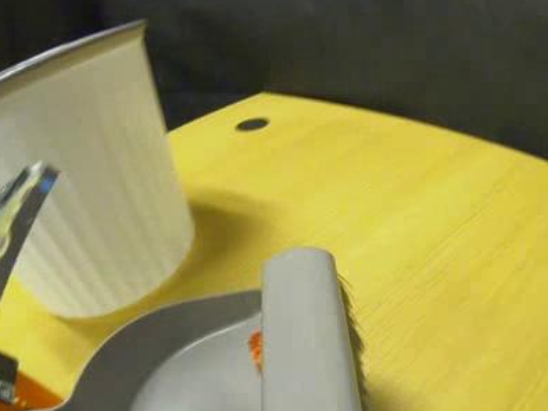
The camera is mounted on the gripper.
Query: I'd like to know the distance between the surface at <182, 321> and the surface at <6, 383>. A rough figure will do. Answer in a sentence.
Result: From the surface at <182, 321> to the surface at <6, 383> it is 12cm.
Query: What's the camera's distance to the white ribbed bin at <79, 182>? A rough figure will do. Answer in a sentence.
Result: From the lens, the white ribbed bin at <79, 182> is about 28cm away.
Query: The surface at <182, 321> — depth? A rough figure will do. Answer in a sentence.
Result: The estimated depth of the surface at <182, 321> from the camera is 29cm.
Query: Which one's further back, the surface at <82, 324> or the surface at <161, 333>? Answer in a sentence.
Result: Of the pair the surface at <82, 324> and the surface at <161, 333>, the one farther out is the surface at <82, 324>.
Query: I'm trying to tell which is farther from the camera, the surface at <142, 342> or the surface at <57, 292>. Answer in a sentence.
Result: Of the pair the surface at <142, 342> and the surface at <57, 292>, the one farther out is the surface at <57, 292>.
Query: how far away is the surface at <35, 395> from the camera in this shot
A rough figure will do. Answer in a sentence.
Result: The camera is separated from the surface at <35, 395> by 23cm.
